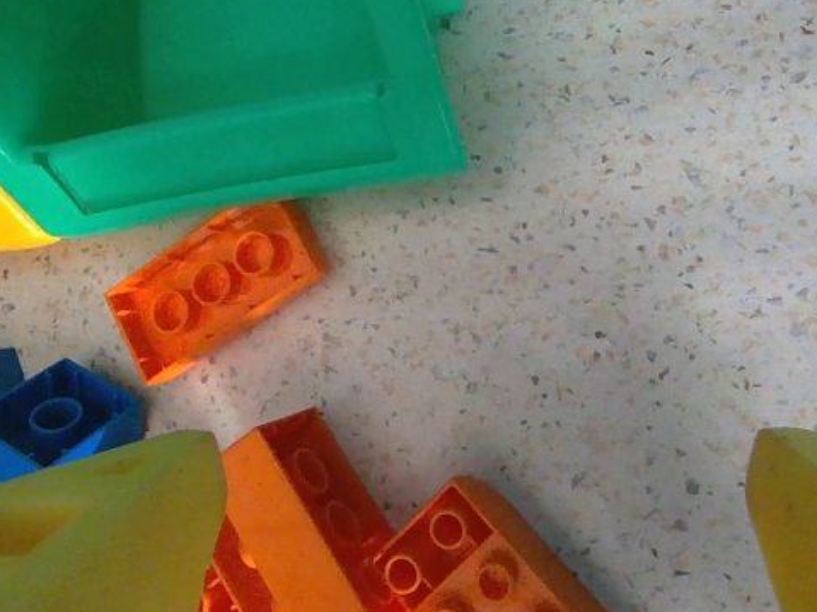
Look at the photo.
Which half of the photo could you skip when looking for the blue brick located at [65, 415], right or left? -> Right.
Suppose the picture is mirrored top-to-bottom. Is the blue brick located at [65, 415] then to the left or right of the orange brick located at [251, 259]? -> Left.
